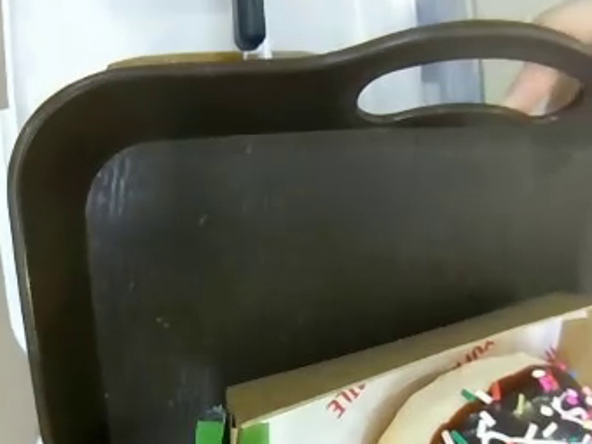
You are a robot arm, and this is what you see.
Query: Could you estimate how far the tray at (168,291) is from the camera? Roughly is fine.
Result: around 18cm
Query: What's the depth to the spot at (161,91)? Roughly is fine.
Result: around 16cm
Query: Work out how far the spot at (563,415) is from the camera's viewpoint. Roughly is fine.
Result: around 20cm
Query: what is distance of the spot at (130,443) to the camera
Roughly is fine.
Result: around 18cm
